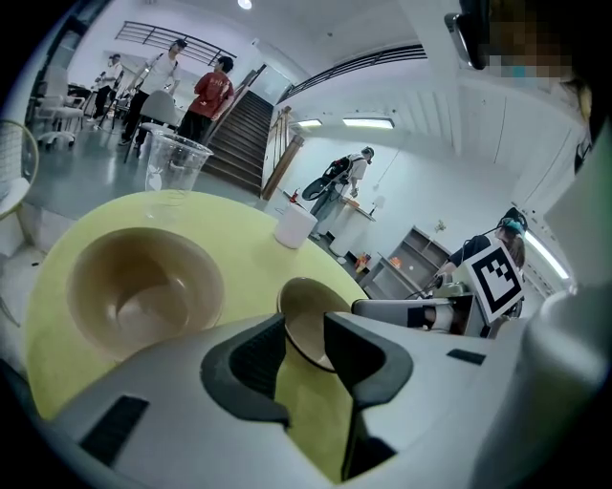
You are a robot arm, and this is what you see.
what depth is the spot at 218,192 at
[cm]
164.4 centimetres
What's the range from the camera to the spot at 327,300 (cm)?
15.3 centimetres
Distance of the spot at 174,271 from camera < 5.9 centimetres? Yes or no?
No
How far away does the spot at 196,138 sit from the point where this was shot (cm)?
135.5 centimetres
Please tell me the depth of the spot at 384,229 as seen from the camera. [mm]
2065 millimetres
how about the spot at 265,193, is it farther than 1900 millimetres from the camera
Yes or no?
Yes
